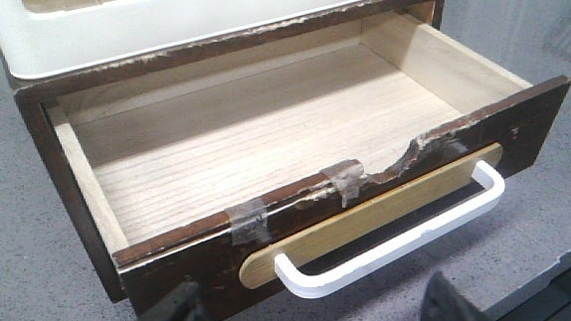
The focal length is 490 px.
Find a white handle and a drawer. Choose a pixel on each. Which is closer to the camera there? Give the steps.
White handle: at (308, 286), depth ≈ 25.5 cm
Drawer: at (204, 162), depth ≈ 37.7 cm
Depths: 25.5 < 37.7
Answer: white handle
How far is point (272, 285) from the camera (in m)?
0.288
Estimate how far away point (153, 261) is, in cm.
22.4
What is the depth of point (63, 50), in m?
0.292
